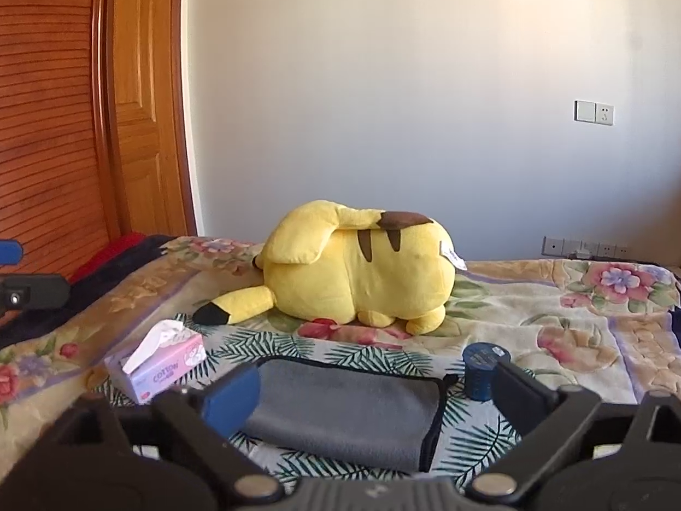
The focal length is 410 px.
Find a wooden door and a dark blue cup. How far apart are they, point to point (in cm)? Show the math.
Wooden door: at (145, 93), depth ≈ 152.8 cm
Dark blue cup: at (479, 370), depth ≈ 52.7 cm
Difference in the image plane ≈ 154.6 cm
Depth difference = 152.8 − 52.7 = 100.1 cm
Straight-line distance = √(difference in the image plane² + depth difference²) = √(154.6² + 100.1²) = 184.2 cm
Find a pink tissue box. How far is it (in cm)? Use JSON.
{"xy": [157, 364], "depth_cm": 53.7}
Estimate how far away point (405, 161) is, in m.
1.69
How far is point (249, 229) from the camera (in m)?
2.03
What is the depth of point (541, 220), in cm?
163.3
